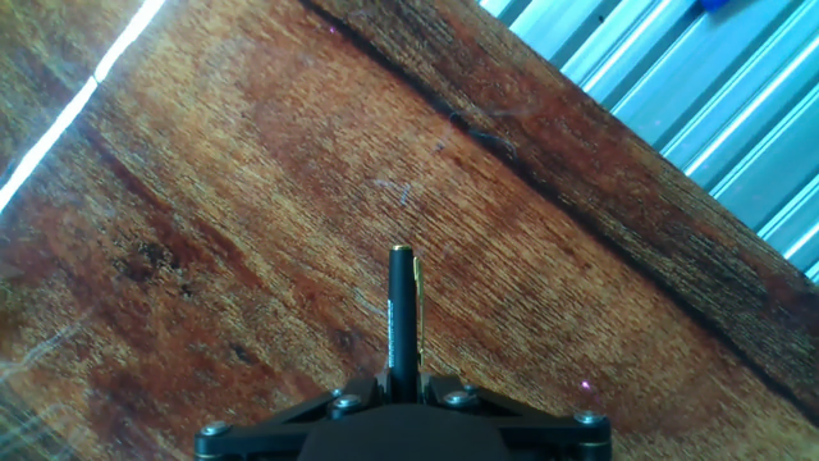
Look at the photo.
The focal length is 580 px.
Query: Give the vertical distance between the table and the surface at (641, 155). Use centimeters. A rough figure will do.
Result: 0 centimetres
